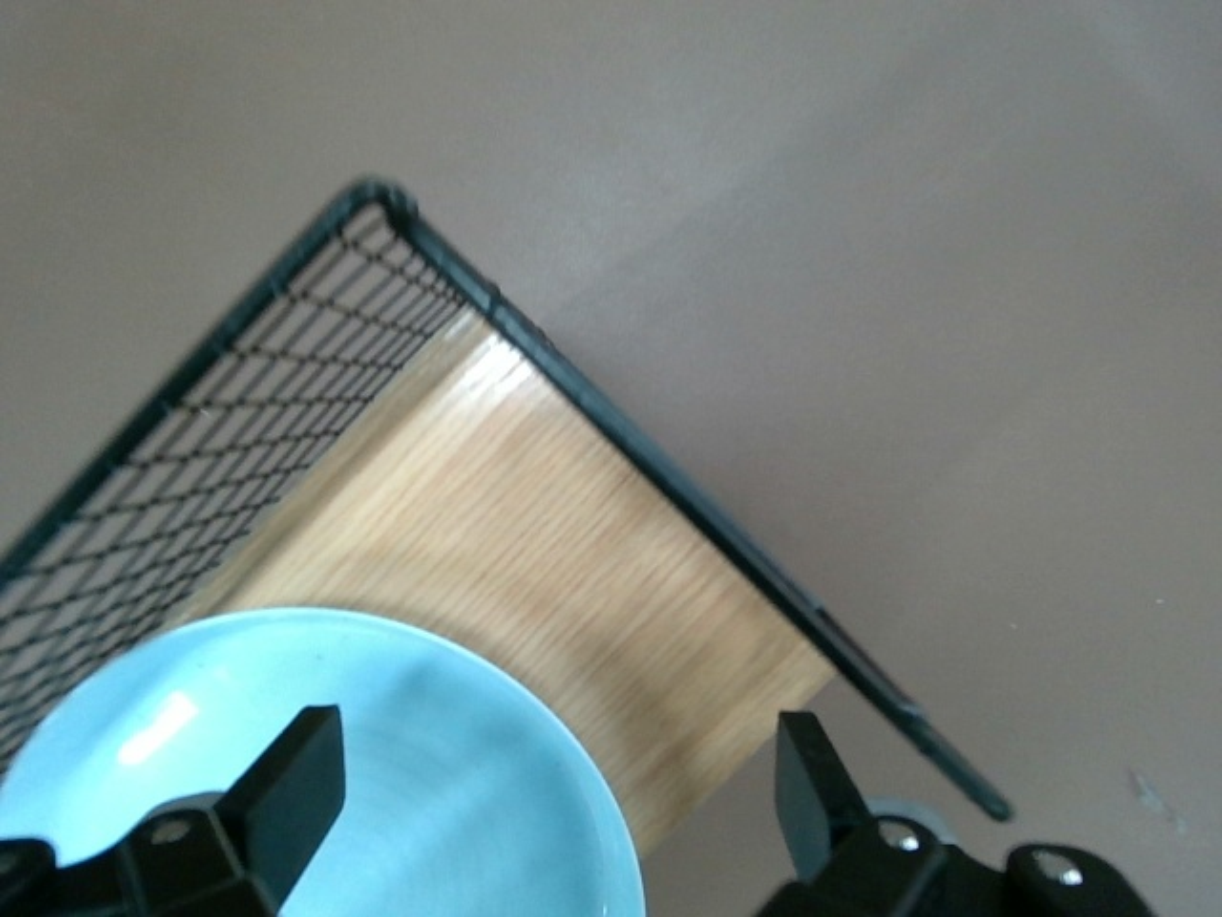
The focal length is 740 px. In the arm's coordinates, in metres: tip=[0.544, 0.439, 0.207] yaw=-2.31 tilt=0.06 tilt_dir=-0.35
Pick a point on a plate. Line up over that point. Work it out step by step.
Plate: at (451, 786)
Going straight down, the gripper lands at: (581, 651)
Offset right in the picture ~ -0.039 m
Offset up in the picture ~ -0.039 m
Picture right, in the arm's axes = (cos(yaw), sin(yaw)) = (cos(-2.31), sin(-2.31)) = (-0.674, -0.739)
Picture up, in the arm's axes = (-sin(yaw), cos(yaw)) = (0.739, -0.674)
Move = offset right * picture right + offset up * picture up = -0.039 * (-0.674, -0.739) + (-0.039) * (0.739, -0.674) = (-0.003, 0.055) m
Goal = tip + move = (0.544, 0.439) + (-0.003, 0.055) = (0.541, 0.494) m
Distance to move = sqrt((-0.003)**2 + 0.055**2) = 0.055 m
Lined up already (within 0.02 m)? 0.055 >= 0.02, so no
